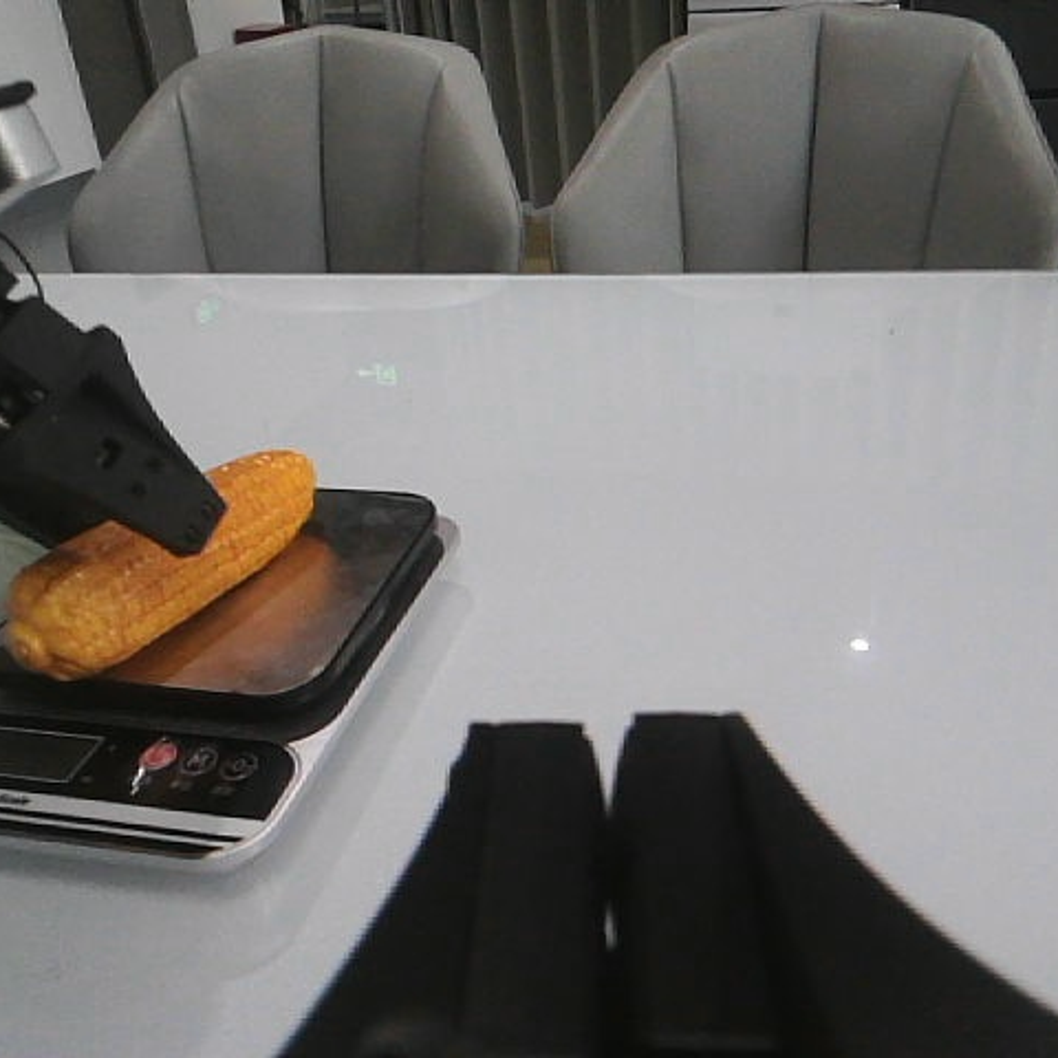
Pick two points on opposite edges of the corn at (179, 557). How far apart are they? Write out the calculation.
True size: about 12.4 cm
Opposite edges: (9, 643), (315, 490)
Size in the image = sqrt((315 - 9)^2 + (643 - 490)^2) = 342 px
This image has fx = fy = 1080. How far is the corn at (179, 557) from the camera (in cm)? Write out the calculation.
Distance from the camera = focal length * true size / size in the image = 1080 * 12.4 / 342 = 39.2 cm
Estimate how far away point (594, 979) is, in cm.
7.7
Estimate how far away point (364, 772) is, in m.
0.37
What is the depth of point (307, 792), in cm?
36.7
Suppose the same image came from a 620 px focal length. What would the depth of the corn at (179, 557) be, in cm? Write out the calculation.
Distance from the camera = focal length * true size / size in the image = 620 * 12.4 / 342 = 22.5 cm
